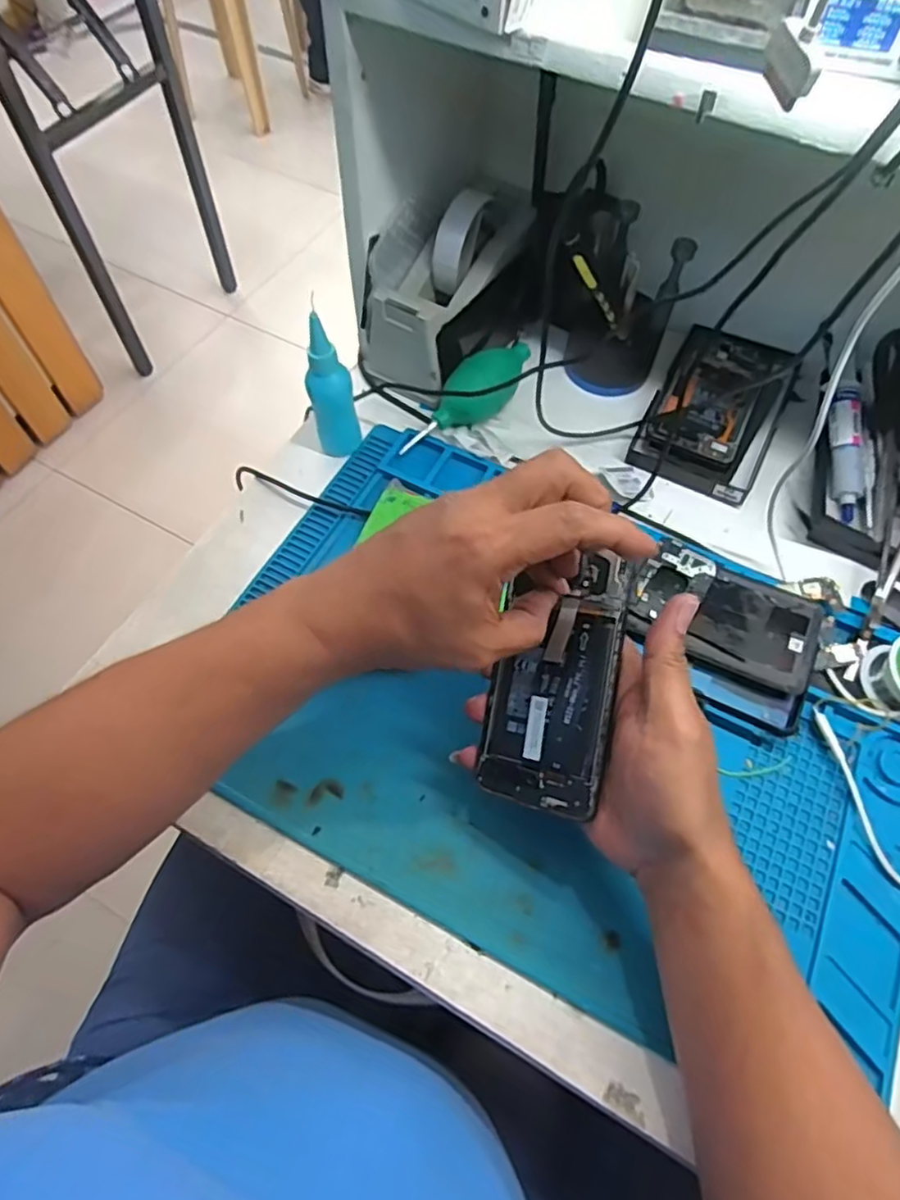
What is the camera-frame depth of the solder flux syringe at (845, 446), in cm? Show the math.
Edge pixels: (844, 386), (848, 524)
Actual span across the view: about 10.7 cm
Span in pixels = sqrt((848 - 844)^2 + (524 - 386)^2) = 138 px
Focal length: about 660 px
Distance from the camera = focal length * actual span / span in pixels = 660 * 10.7 / 138 = 51.2 cm
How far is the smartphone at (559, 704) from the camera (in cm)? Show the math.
Edge pixels: (586, 554), (539, 810)
Actual span across the view: about 15.0 cm
Span in pixels = sqrt((586 - 539)^2 + (810 - 554)^2) = 260 px
Distance from the camera = focal length * actual span / span in pixels = 660 * 15.0 / 260 = 38.1 cm
